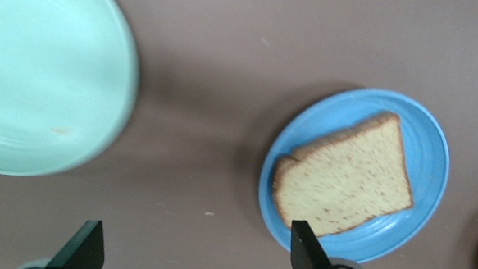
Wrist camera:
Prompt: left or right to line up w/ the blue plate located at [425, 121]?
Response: right

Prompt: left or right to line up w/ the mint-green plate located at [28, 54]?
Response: left

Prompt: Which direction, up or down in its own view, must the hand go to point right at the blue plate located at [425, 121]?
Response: up

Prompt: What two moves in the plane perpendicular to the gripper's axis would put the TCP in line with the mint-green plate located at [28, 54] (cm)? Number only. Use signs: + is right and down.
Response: -15.3, -9.7

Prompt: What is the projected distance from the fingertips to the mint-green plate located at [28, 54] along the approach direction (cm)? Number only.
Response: 11.5

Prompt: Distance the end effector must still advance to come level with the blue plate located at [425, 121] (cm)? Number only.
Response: 14.9

